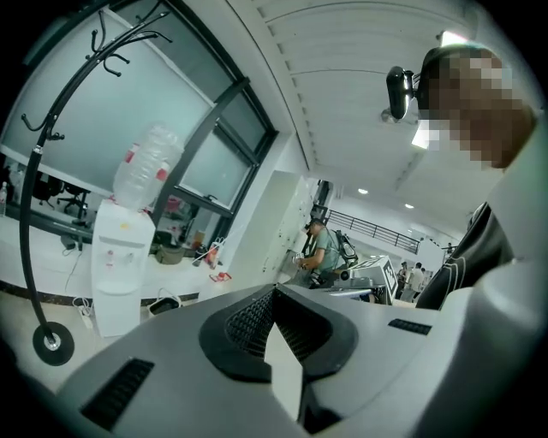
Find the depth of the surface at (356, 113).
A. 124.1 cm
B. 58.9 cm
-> A
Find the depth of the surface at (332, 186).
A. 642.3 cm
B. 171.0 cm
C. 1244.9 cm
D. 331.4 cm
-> A
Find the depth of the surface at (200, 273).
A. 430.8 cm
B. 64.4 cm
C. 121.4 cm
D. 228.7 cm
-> C
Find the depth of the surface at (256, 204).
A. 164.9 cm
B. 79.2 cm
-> A
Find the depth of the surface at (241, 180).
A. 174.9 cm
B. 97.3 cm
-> A
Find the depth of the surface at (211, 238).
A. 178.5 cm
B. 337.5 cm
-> A
